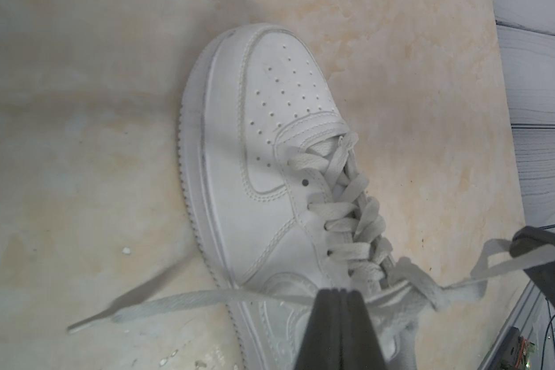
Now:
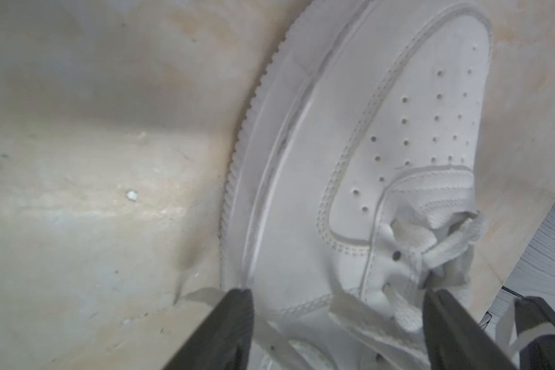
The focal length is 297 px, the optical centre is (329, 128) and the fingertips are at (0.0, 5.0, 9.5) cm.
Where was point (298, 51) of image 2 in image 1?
[190, 106]
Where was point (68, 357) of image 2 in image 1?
out of view
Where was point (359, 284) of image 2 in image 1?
[292, 214]
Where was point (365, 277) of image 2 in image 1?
[293, 207]
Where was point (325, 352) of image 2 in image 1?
[294, 272]
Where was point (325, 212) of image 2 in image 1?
[247, 182]
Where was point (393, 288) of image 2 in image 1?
[315, 204]
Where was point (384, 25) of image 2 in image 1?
[225, 63]
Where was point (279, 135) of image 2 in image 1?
[199, 155]
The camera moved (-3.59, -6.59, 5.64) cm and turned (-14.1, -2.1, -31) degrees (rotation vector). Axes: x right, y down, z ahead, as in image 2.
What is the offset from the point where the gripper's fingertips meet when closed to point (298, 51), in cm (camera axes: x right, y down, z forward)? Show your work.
Same point in image 1: (190, 106)
Lens distortion: small
With the camera's turn undone = (190, 106) rotated by (14.1, 2.1, 31) degrees = (245, -38)
Shift in y = -38 − 51 = -89 px
Pixels from centre = -38 − 128 = -166 px
Depth = (focal length × move down − pixels from centre × move ahead) / shift = (297 × (-6.59) − (-166) × 5.64) / (-89) = (-1957.23 − (-936.24)) / (-89) = -1020.99 / (-89) = 11.5 cm
Right of the camera ≈ -1.2 cm
Down from the camera ≈ -2.8 cm
From the fingertips = (right, down, depth) − fingertips = (-1.2, -2.8, 11.5) − (0.0, 5.0, 9.5) = (-1.2, -7.8, 2.0) cm
Between the fingers? no
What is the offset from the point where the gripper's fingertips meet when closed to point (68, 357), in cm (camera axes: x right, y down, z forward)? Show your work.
Same point in image 1: out of view, so can't triangulate
Estimated depth ≈ 12.6 cm
Right of the camera ≈ -11.2 cm
Down from the camera ≈ 9.1 cm
From the fingertips = (right, down, depth) − fingertips = (-11.2, 9.1, 12.6) − (0.0, 5.0, 9.5) = (-11.2, 4.1, 3.1) cm
Between the fingers? no
